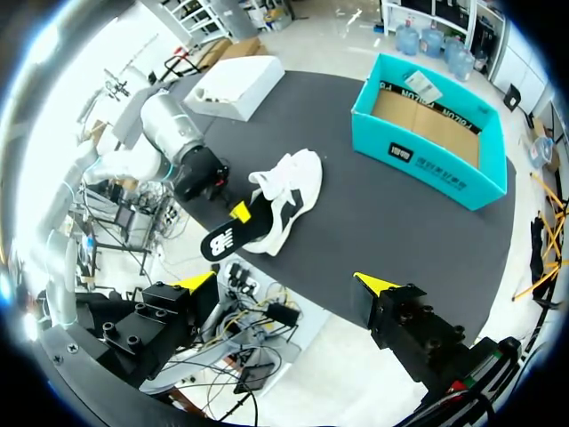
<question>closer to camera: the point at (424, 101) or the point at (229, 115)?</question>
<answer>point at (424, 101)</answer>
<question>Q: distance between the point at (363, 255) and the point at (229, 115)? Give it in centimetres. A rough figure will do. Just the number.</question>
<answer>65</answer>
<question>Please tell me the depth of the point at (401, 262) as seen from the camera. Give it in centimetres. A rough figure will do. Just the number.</question>
<answer>37</answer>
<question>Distance of the point at (179, 269) from the lens? Give it in centimetres. A rough figure will do. Just the number.</question>
<answer>153</answer>
